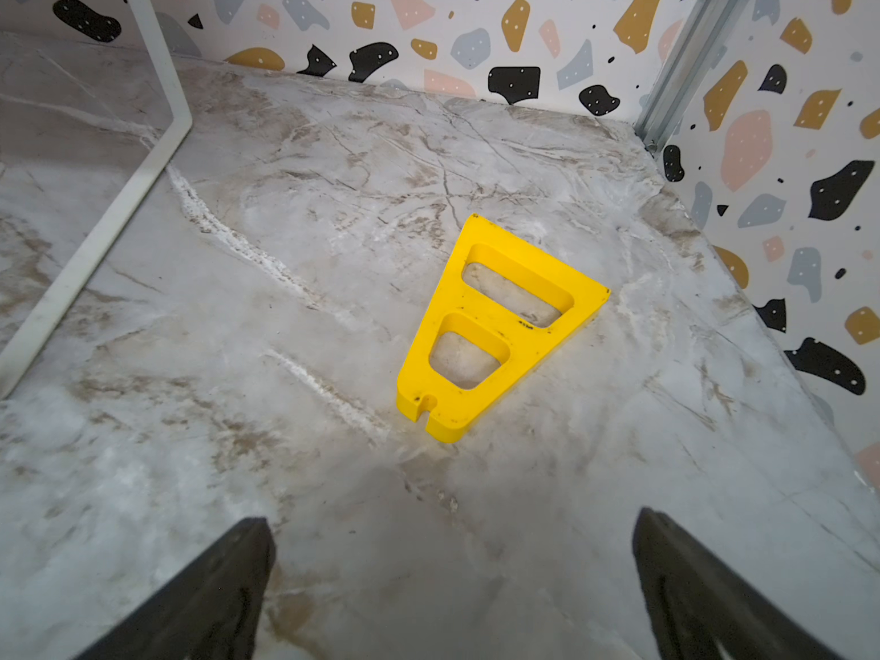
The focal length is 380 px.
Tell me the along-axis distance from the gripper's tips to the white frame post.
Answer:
6.9 centimetres.
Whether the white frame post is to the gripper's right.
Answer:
No.
